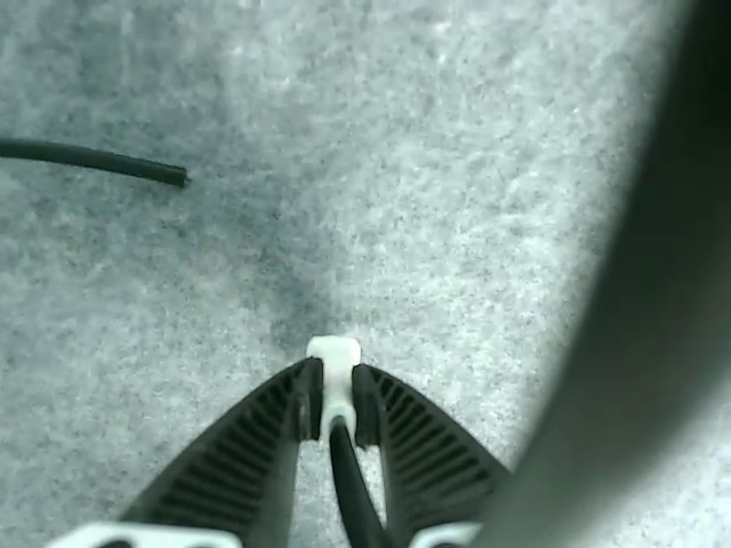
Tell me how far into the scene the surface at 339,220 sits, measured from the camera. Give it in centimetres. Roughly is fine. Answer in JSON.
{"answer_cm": 15}
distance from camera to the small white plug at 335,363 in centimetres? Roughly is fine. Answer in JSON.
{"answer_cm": 14}
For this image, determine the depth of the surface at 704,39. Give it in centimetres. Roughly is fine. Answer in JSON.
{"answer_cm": 15}
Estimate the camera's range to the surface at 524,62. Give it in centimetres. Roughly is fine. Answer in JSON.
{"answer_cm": 15}
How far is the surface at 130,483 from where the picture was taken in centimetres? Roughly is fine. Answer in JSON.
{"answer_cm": 17}
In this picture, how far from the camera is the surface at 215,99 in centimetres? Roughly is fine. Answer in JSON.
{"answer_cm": 15}
